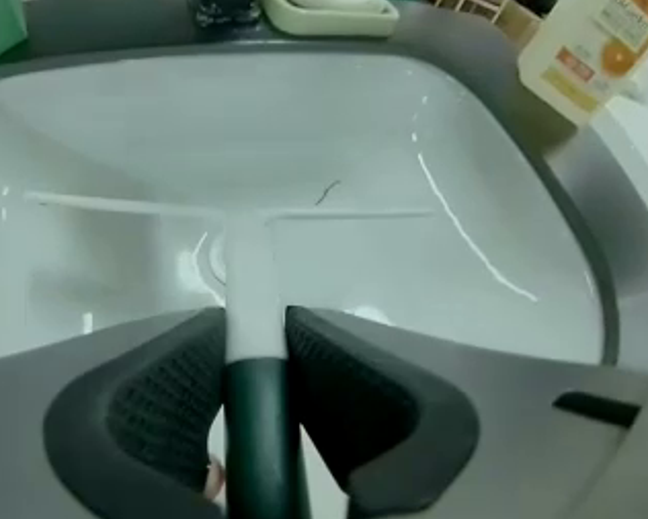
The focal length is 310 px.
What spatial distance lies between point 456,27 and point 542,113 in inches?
5.74

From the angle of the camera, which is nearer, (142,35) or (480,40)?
(142,35)

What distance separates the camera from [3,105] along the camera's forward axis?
128 millimetres

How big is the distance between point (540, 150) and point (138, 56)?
0.352m

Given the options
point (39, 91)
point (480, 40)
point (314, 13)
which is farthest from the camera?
point (480, 40)

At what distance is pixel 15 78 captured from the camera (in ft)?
0.394

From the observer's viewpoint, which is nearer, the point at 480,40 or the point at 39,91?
the point at 39,91

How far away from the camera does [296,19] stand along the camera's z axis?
0.622 ft

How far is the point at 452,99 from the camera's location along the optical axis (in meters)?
0.283

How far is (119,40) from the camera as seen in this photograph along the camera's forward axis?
0.147 metres

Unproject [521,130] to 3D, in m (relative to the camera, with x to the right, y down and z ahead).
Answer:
(0.194, -0.108, 0.266)

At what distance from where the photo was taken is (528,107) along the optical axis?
0.932 feet

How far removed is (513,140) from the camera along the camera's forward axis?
10.30 inches

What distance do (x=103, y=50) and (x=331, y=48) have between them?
0.597 ft

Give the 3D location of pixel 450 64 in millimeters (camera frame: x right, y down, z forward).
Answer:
(135, -182, 267)

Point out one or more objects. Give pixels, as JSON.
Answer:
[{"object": "squeegee", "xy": [243, 249]}]

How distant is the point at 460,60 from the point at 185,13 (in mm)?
276

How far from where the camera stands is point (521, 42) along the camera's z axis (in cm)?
195.7
